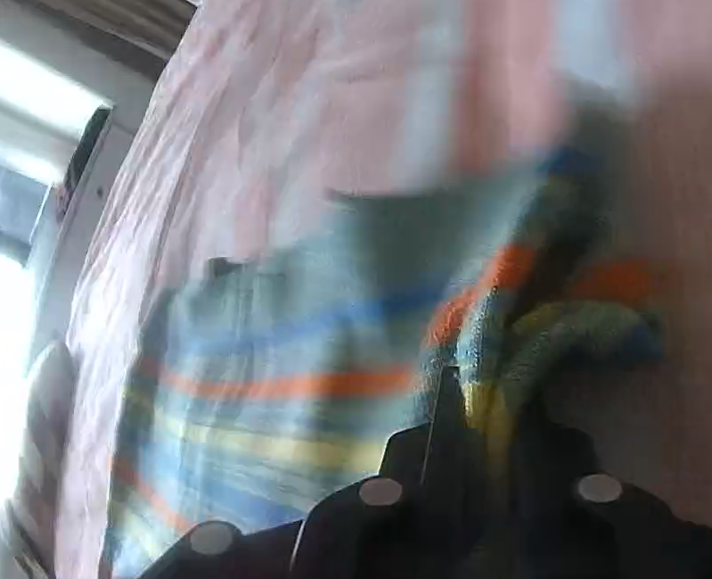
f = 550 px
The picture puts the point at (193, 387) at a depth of 33 centimetres.
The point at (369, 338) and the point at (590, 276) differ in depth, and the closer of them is the point at (590, 276).
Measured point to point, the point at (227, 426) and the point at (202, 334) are 9 centimetres apart.
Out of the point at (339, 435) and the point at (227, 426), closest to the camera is the point at (339, 435).
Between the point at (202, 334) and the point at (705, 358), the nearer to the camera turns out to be the point at (705, 358).
